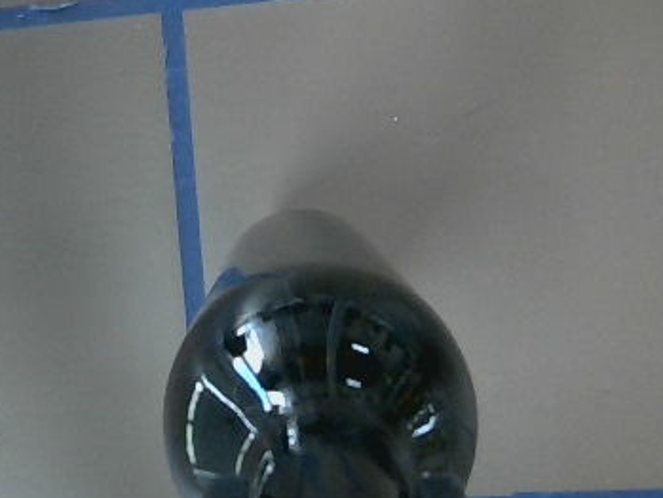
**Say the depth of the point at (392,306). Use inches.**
7.9

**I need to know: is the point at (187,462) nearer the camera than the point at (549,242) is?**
yep

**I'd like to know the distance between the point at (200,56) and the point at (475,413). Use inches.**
9.3

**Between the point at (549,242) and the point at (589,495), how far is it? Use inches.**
4.5

